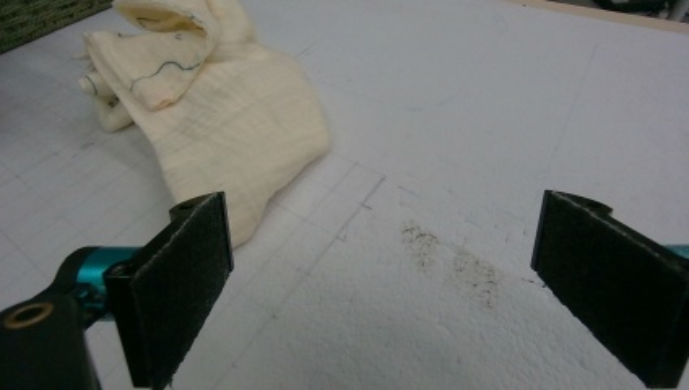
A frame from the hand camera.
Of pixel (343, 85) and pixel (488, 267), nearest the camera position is pixel (488, 267).
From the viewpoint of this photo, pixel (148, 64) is 22.1 centimetres away.
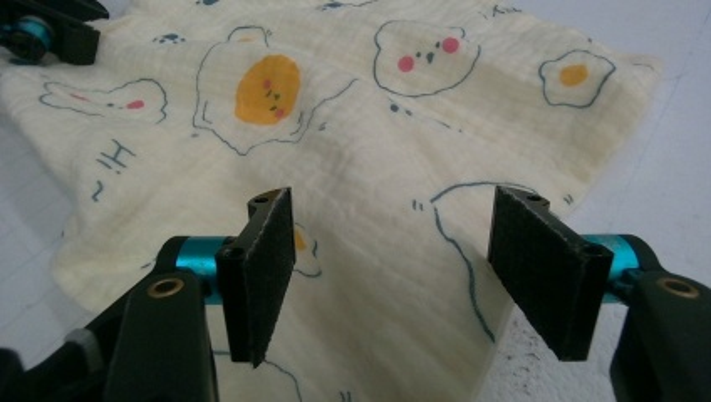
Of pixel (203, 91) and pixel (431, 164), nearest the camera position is pixel (431, 164).
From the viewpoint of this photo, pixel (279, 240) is 9.0 centimetres away.
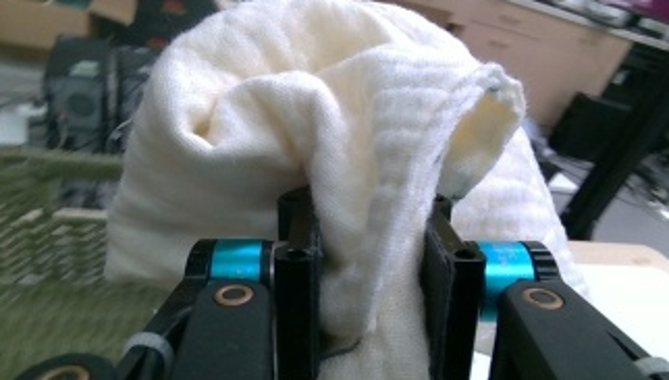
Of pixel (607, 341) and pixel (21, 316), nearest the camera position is pixel (607, 341).
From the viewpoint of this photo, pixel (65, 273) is 32.8 centimetres away.
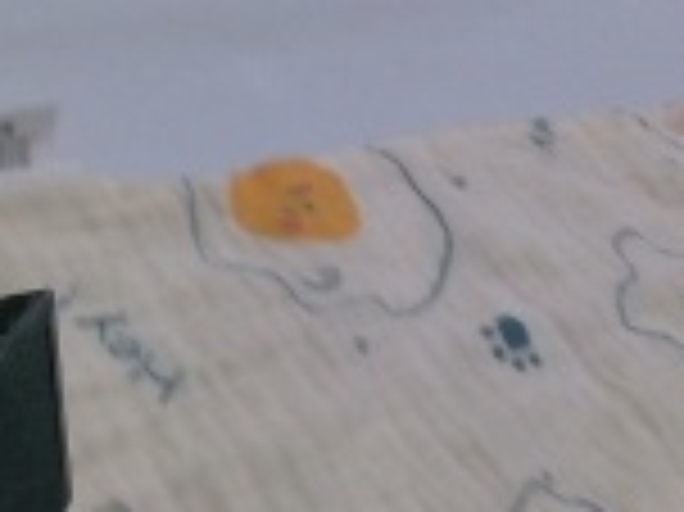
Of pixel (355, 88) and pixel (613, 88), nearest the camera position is pixel (355, 88).
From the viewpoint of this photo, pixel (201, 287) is 22.7 centimetres away.
